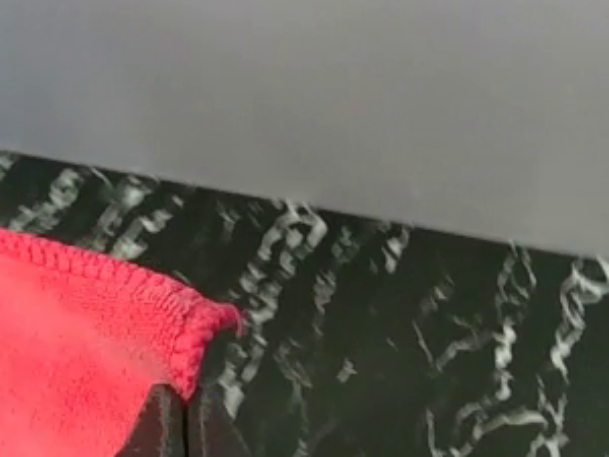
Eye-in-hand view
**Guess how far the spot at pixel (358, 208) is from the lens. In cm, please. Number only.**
63.0

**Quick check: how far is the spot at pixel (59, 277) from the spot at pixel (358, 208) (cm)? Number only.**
46.9

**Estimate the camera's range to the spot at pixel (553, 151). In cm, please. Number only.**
50.6

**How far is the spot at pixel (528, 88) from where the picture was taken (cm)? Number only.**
47.7

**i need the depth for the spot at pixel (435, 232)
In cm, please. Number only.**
60.5

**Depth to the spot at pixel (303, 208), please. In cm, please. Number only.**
64.7

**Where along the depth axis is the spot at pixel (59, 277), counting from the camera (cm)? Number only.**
17.1

